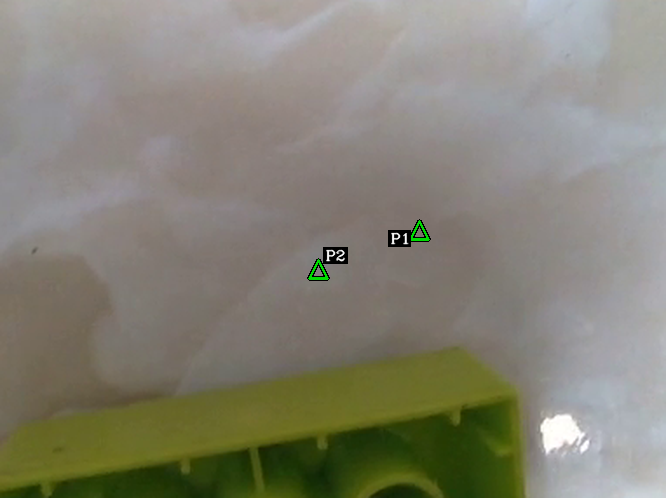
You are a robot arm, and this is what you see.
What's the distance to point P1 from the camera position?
around 4.0 inches
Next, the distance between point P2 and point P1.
around 0.6 inches
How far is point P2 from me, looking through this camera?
around 3.9 inches
